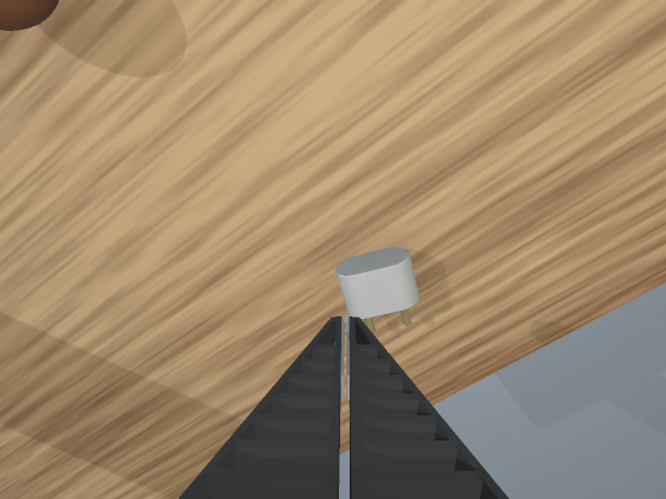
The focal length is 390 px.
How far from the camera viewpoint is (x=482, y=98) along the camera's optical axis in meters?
0.17

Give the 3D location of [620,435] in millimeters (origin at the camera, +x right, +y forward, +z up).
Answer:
(1102, 1483, -711)

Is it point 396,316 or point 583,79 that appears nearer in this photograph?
point 583,79

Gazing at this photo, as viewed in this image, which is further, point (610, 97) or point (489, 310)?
point (489, 310)

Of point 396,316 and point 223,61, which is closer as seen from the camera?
point 223,61

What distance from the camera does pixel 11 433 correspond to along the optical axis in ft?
0.83

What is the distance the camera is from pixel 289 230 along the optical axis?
0.19m

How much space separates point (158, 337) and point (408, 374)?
0.14 meters

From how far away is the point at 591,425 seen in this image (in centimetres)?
146.6

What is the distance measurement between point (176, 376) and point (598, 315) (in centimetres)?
24.1

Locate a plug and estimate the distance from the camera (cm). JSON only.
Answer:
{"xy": [378, 284], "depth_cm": 18.0}

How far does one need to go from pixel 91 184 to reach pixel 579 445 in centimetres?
187.9

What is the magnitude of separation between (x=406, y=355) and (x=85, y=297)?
177mm

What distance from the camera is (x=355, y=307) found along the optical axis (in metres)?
0.19

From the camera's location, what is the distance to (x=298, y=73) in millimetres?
165

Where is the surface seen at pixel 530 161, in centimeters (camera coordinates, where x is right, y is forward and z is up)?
(9.2, 17.7, 4.1)

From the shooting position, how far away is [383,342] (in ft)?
0.72

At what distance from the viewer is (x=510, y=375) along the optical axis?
1.38 meters
